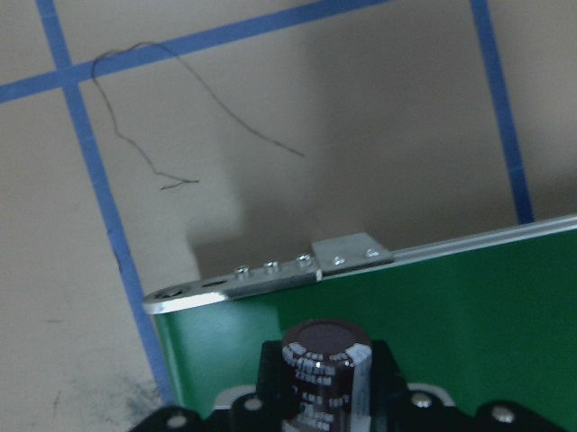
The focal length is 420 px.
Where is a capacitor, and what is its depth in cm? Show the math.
Location: (327, 353)
Endpoints: (288, 375), (370, 375)
Apparent size = 370 - 288 = 82 px
Actual size ≈ 2.6 cm
Distance from the camera = focal length × actual size / apparent size = 420 × 2.6 / 82 = 13.3 cm
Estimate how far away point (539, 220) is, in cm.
26.3
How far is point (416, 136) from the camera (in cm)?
25.8
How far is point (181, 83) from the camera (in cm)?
24.9
